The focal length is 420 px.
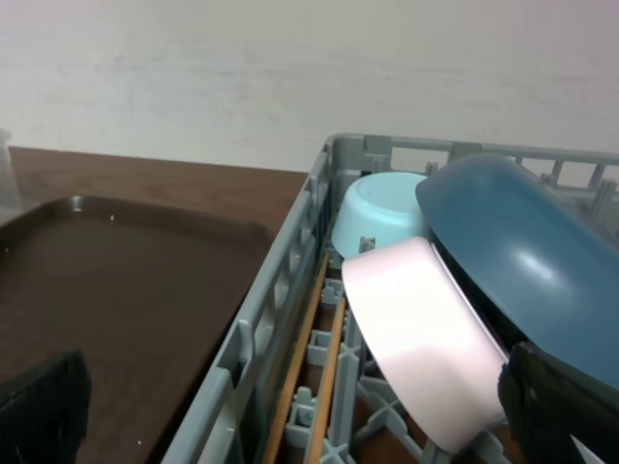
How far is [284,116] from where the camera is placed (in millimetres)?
598

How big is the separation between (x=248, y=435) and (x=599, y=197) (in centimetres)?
42.8

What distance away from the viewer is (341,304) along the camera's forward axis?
1.131 ft

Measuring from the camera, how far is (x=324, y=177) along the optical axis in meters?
0.42

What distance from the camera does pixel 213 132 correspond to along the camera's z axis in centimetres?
62.9

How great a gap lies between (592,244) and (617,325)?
0.04 meters

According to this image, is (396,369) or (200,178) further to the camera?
(200,178)

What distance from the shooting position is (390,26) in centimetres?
52.0

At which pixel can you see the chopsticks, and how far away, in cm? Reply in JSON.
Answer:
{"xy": [294, 365], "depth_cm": 28.5}

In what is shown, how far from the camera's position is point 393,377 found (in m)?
0.19

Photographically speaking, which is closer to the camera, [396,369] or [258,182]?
[396,369]

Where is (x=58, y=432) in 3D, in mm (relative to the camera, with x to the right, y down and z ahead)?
(-51, 40, 81)

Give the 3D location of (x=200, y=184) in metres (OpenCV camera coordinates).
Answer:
(-0.156, -0.067, 0.590)

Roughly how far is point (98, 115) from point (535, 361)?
2.350 feet

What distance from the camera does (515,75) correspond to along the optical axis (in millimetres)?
521

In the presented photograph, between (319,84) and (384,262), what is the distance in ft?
1.33

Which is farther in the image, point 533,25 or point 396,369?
point 533,25

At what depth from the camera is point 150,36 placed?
1.897ft
